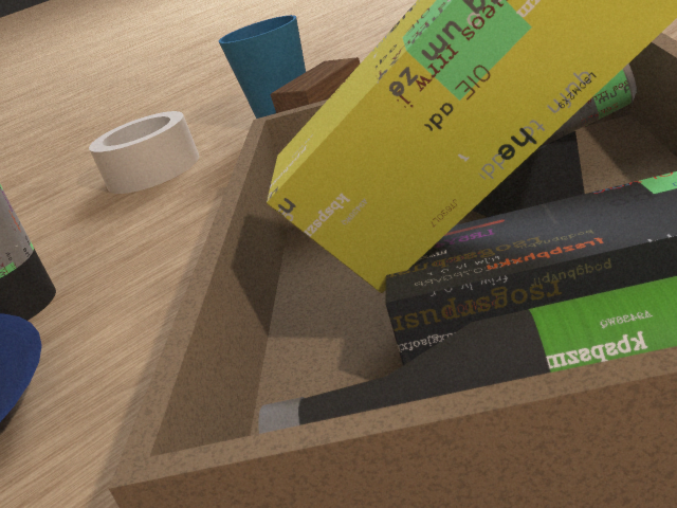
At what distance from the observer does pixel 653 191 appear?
1.261 feet

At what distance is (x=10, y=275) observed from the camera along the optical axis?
55.9cm

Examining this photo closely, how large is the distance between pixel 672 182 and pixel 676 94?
0.113 m

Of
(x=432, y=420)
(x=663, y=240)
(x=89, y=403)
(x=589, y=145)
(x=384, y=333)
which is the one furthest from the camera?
(x=589, y=145)

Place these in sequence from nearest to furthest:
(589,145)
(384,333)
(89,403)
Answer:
(384,333) → (89,403) → (589,145)

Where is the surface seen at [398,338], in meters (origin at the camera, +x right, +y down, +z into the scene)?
(0.028, 0.040, 0.353)

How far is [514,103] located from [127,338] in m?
0.303

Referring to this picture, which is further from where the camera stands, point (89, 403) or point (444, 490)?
point (89, 403)

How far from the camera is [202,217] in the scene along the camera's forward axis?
0.659m

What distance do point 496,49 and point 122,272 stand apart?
0.383 meters

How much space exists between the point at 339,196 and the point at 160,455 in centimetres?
15.2

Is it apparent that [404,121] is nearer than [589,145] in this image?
Yes

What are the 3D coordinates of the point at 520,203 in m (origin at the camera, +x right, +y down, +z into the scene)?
(0.114, -0.031, 0.467)

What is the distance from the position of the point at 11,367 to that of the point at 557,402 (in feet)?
1.232

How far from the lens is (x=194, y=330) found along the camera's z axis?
1.085 ft

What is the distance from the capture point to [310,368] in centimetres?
40.7

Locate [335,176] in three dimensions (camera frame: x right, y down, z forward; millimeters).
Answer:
(-1, -37, 354)

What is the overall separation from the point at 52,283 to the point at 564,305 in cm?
44.9

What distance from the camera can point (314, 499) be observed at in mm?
252

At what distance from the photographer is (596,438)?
0.237 meters

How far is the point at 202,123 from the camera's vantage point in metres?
0.947

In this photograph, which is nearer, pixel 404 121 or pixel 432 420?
pixel 432 420

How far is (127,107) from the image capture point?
3.812ft
